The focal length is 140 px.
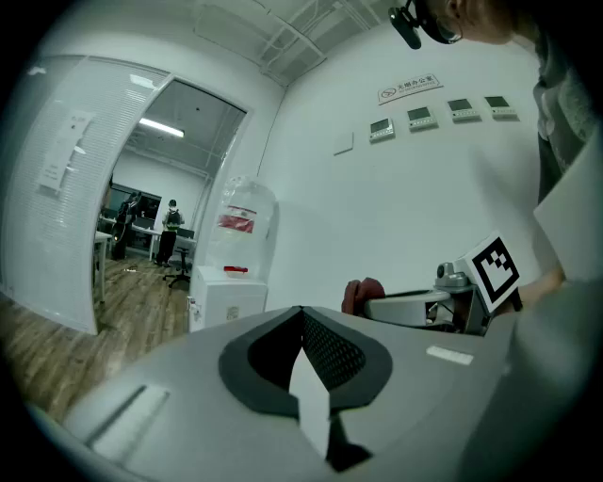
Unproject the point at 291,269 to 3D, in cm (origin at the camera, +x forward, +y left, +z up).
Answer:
(56.1, 4.3, -12.2)

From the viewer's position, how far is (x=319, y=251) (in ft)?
1.569

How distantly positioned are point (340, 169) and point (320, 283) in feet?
1.331

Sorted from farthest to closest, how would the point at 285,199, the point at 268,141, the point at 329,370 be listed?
the point at 268,141 > the point at 285,199 > the point at 329,370

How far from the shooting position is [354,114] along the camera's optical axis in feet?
1.530

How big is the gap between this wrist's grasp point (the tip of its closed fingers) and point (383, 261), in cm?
29.1

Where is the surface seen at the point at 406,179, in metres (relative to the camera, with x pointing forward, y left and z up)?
(0.310, -0.274, 0.158)

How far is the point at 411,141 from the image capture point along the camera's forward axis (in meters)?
0.302

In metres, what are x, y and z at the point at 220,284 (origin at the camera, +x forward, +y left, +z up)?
(0.477, 0.308, -0.171)

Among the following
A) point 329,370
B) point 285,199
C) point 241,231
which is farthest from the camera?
point 285,199

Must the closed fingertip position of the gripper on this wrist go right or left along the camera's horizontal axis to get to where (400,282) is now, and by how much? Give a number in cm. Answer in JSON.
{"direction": "right", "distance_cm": 22.0}

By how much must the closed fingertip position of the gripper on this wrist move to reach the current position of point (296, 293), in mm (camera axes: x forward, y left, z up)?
(408, 31, -151)

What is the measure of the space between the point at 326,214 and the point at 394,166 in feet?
0.859

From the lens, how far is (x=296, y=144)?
75.3cm

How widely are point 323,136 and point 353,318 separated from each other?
29.24 inches

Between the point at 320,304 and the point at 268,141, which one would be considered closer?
the point at 320,304

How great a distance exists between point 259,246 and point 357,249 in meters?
0.434

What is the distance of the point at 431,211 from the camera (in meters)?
0.258

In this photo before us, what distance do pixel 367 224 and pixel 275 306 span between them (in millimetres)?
500

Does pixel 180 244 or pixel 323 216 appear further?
pixel 180 244

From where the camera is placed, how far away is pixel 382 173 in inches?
14.26

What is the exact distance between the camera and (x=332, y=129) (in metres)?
0.550

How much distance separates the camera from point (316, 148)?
0.606 meters

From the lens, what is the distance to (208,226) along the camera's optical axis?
1.017 m

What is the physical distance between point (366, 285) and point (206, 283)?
0.523 metres

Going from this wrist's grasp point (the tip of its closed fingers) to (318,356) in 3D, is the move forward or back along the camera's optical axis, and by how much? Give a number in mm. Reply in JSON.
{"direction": "back", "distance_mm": 34}

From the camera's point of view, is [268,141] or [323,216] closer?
[323,216]
